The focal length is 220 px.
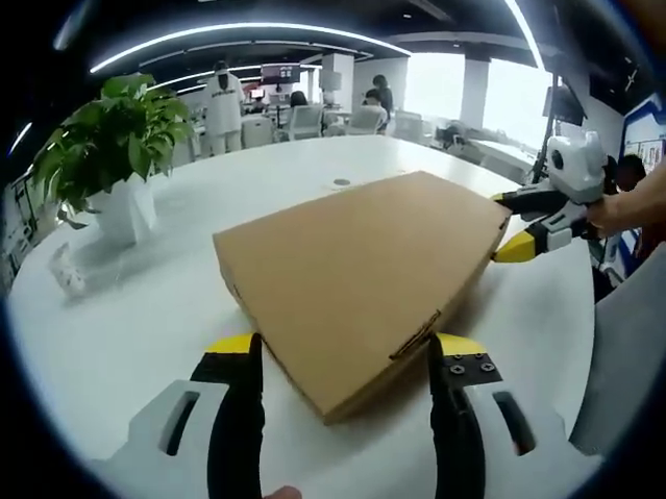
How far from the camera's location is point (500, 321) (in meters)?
0.192

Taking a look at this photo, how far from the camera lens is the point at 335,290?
0.120 m

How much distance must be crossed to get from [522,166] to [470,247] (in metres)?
2.162

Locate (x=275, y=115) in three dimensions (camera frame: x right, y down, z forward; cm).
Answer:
(-93.8, -212.3, 296.8)

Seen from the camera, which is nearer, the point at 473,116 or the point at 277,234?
the point at 277,234

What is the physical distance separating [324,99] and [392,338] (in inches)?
163.54

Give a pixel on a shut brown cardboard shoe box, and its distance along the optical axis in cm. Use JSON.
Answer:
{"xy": [354, 260], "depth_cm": 13.8}

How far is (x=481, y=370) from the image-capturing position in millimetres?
65

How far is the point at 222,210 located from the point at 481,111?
17.081ft

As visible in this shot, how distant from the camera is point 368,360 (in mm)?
87

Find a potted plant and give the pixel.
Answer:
(108,146)

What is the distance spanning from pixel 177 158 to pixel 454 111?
5.346 m

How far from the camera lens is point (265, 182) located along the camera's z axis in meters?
0.495

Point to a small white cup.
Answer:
(65, 273)

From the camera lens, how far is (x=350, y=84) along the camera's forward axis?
5.129m

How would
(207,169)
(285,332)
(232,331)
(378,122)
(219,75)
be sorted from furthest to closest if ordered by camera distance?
(378,122) → (219,75) → (207,169) → (232,331) → (285,332)

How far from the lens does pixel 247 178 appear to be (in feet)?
1.705

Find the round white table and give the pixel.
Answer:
(157, 312)

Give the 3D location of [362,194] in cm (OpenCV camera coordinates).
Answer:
(2.9, -5.5, 21.4)

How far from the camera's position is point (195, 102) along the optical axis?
4289 mm
